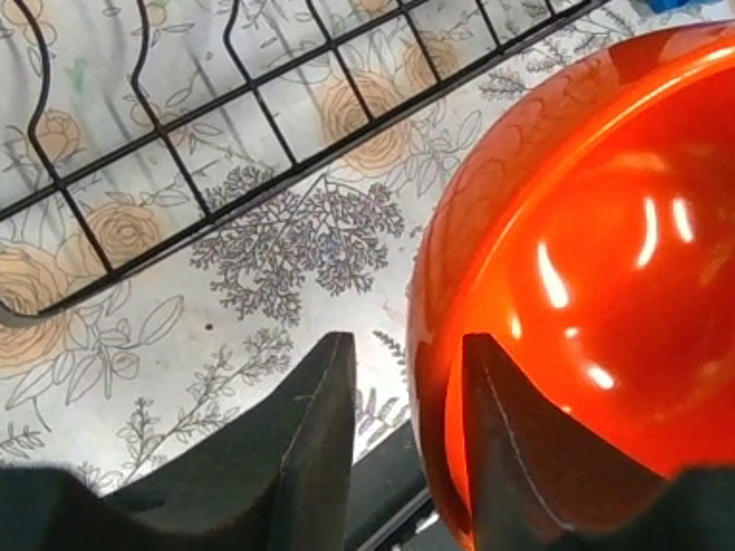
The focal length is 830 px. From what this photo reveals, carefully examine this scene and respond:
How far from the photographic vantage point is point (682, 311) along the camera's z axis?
17.3 centimetres

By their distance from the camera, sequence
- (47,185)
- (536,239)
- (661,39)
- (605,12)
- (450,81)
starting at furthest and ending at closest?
(605,12) → (450,81) → (47,185) → (536,239) → (661,39)

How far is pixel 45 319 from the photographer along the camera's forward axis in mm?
269

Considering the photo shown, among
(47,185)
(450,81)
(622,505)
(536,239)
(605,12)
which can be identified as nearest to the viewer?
(622,505)

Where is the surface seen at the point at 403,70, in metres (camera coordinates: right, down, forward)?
(0.016, -0.085, 0.337)

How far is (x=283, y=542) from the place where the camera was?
0.065m

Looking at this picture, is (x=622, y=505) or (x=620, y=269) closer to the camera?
(x=622, y=505)

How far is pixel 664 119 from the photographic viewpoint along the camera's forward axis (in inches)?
5.81

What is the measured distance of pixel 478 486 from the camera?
0.099 meters

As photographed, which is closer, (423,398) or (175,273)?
(423,398)

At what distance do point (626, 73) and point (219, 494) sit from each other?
7.9cm

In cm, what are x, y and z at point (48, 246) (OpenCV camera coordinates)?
(-10.2, -1.0, 27.4)

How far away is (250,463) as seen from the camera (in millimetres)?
86

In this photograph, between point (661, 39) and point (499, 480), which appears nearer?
point (499, 480)

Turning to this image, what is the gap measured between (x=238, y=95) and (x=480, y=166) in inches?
6.94

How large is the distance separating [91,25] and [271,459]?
23.9cm

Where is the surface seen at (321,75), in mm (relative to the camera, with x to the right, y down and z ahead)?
(-17, -78, 321)

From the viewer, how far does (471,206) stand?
12.4 cm

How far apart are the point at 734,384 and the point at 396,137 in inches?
7.52

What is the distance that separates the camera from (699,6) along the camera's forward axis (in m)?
0.417

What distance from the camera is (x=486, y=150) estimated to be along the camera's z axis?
130mm

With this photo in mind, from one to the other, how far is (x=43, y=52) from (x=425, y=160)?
14.7 centimetres

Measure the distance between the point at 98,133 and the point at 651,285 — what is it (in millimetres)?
194
